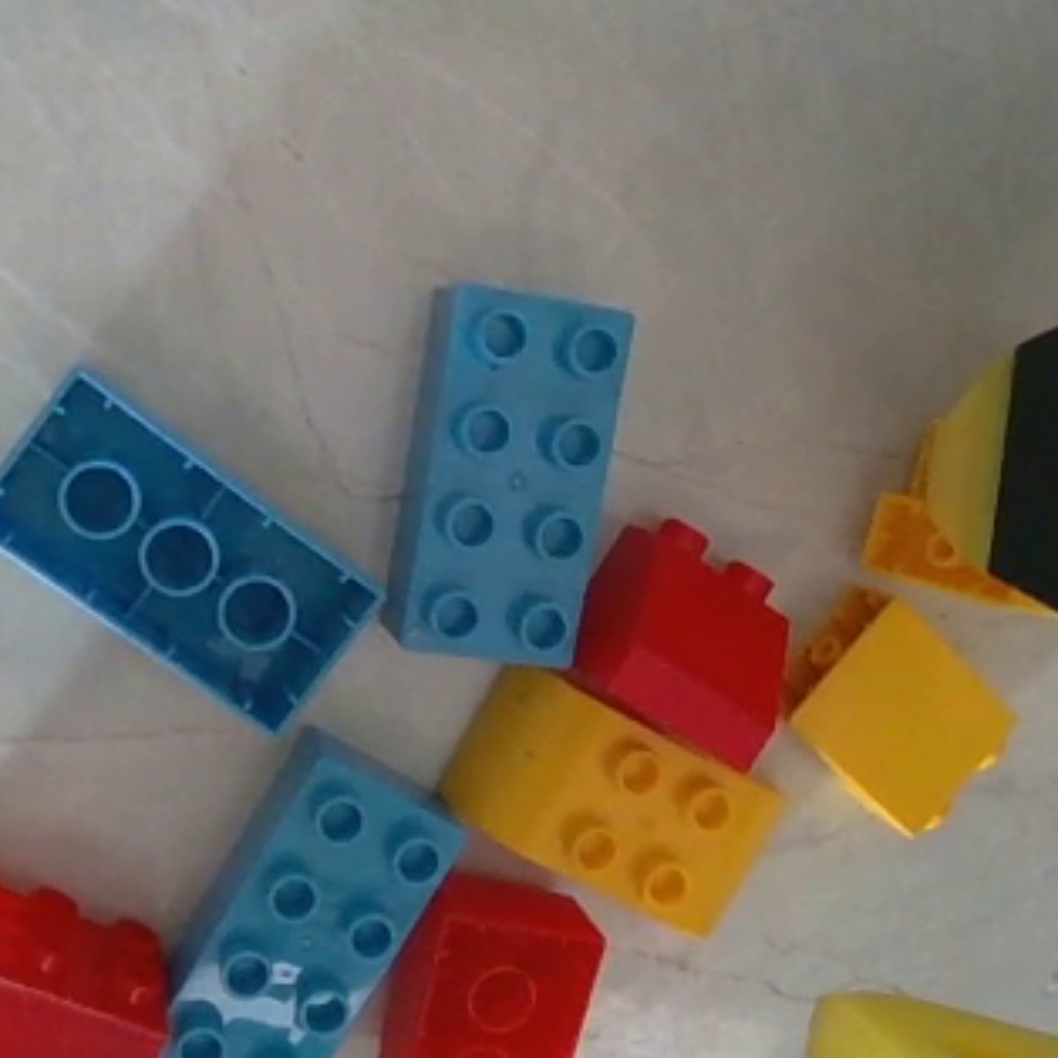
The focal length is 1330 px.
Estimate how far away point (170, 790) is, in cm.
24.7
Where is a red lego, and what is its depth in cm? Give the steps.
Position in the image: (493, 1015)
Opposite edges: (384, 998), (573, 1049)
Size in the image = sqrt((573 - 384)^2 + (1049 - 998)^2) = 196 px
Actual size: about 3.6 cm
Depth = focal length * actual size / size in the image = 1330 * 3.6 / 196 = 24.4 cm
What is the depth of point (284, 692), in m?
0.23
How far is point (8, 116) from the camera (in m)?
0.22
